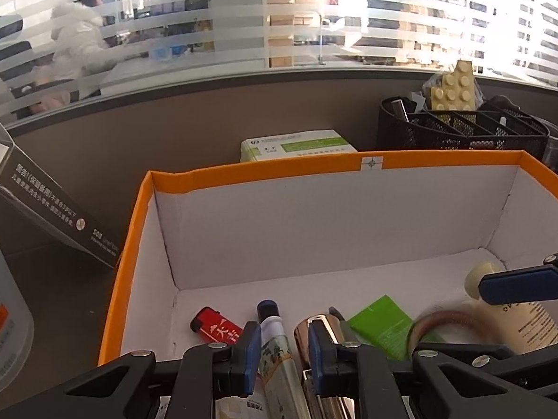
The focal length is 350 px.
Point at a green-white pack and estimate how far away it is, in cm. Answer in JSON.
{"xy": [297, 145], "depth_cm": 31.1}
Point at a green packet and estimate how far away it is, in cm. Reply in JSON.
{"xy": [383, 324], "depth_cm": 22.9}
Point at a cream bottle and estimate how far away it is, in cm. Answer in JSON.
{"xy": [528, 324], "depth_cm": 16.9}
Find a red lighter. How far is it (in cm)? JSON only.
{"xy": [214, 326], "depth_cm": 22.0}
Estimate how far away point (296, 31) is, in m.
0.277
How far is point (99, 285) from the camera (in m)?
0.269
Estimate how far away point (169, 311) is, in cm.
23.5
